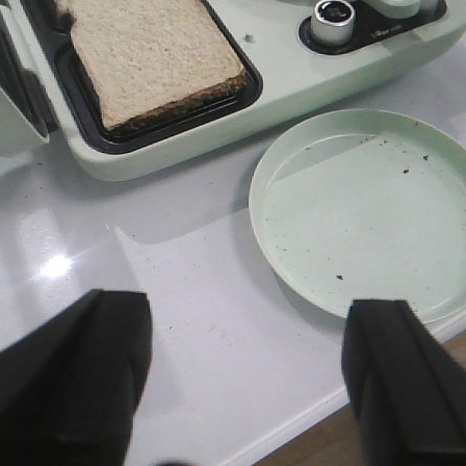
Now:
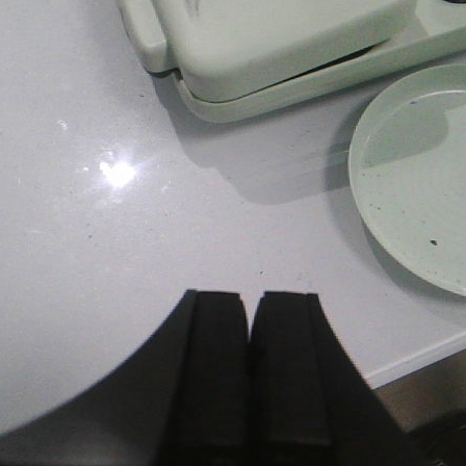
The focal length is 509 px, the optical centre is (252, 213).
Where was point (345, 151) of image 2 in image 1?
[247, 198]
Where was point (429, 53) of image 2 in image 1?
[314, 101]
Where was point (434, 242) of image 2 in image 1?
[340, 277]
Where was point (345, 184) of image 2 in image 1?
[250, 230]
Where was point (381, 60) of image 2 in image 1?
[269, 110]
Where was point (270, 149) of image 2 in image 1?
[175, 203]
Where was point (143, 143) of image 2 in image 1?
[42, 209]
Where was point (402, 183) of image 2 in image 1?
[304, 224]
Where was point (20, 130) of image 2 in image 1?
out of view
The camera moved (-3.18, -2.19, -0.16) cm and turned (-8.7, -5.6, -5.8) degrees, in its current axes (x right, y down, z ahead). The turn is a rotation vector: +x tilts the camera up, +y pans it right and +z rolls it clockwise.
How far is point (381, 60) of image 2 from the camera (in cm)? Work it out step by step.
Same point in image 1: (269, 110)
Lens distortion: small
Corrected for the turn = (269, 110) rotated by (8.7, 5.6, 5.8) degrees = (336, 30)
Disparity in x = 336 - 381 = -45 px
Pixels from centre = 336 - 252 = 84 px
Depth = (focal length * move right - pixels from centre * move ahead) / disparity = (509 * (-3.18) - 84 * (-0.16)) / (-45) = (-1618.62 - (-13.44)) / (-45) = -1605.18 / (-45) = 35.7 cm
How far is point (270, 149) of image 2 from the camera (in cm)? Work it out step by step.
Same point in image 1: (175, 203)
Lens distortion: small
Corrected for the turn = (175, 203) rotated by (8.7, 5.6, 5.8) degrees = (230, 120)
Disparity in x = 230 - 270 = -40 px
Pixels from centre = 230 - 252 = -22 px
Depth = (focal length * move right - pixels from centre * move ahead) / disparity = (509 * (-3.18) - (-22) * (-0.16)) / (-40) = (-1618.62 - 3.52) / (-40) = -1622.14 / (-40) = 40.6 cm
